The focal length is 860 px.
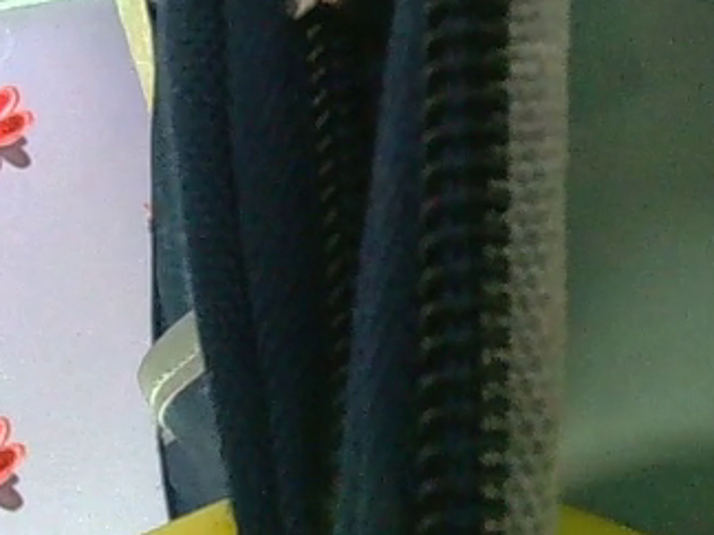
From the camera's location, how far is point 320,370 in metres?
0.067

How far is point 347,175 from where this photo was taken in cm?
6.8

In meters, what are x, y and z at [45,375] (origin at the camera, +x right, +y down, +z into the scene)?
(-0.254, 0.087, 0.713)

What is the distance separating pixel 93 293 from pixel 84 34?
0.763 ft

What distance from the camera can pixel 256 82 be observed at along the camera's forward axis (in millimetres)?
67

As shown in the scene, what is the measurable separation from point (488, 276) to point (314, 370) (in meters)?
0.019

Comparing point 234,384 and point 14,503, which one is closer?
point 234,384

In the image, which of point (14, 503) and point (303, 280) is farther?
point (14, 503)

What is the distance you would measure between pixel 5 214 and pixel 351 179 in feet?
2.336

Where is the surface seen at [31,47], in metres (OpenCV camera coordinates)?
(-0.285, -0.193, 0.736)

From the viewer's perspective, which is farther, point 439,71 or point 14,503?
point 14,503

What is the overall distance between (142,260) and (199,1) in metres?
0.705

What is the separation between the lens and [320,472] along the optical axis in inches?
2.66

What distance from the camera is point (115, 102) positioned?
2.485ft

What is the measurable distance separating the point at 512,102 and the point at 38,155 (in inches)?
29.07

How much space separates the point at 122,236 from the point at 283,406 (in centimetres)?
70.9

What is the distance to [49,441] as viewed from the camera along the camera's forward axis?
70.9 cm

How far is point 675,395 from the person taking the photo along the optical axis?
10.7 centimetres

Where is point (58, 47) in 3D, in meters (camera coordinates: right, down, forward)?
(-0.264, -0.195, 0.745)

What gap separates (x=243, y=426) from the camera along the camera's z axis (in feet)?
0.225

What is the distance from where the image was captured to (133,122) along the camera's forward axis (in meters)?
0.761
